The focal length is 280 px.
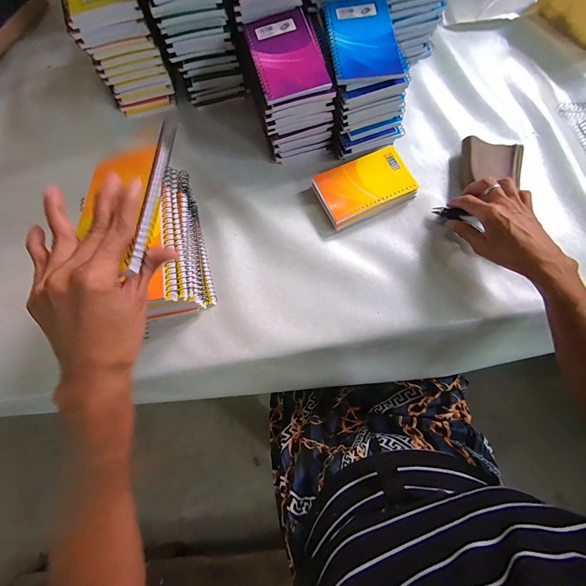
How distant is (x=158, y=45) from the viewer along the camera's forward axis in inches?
15.78

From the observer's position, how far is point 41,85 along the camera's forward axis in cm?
50.0

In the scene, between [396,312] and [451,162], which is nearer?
[396,312]

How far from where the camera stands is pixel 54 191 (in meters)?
0.226

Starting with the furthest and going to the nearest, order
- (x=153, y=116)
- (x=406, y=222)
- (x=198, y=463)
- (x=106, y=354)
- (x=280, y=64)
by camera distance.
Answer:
(x=198, y=463) > (x=153, y=116) > (x=406, y=222) > (x=280, y=64) > (x=106, y=354)

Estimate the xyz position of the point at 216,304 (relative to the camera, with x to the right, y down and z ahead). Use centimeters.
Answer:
(-10.5, 1.6, 39.0)

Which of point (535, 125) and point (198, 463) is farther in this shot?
point (198, 463)

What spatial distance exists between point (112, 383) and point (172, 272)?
0.123m

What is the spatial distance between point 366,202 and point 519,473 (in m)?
1.473

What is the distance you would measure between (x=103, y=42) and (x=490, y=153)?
1.829 feet

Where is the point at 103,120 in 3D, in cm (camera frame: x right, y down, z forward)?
(-32.1, -29.3, 48.2)

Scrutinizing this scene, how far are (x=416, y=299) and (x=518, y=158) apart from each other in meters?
0.264

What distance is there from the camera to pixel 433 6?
1.369 ft

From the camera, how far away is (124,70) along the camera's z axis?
1.379ft

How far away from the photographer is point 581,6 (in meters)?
0.463

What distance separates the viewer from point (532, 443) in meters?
1.181

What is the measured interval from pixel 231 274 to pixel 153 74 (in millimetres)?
334

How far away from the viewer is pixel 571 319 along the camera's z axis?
12.07 inches

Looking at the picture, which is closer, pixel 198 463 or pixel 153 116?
pixel 153 116

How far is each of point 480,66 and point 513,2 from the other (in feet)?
0.612

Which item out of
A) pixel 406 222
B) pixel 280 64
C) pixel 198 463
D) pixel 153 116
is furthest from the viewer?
pixel 198 463

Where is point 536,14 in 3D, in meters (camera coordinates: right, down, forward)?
(0.430, -0.493, 0.502)

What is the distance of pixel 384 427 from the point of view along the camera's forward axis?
43.6 cm
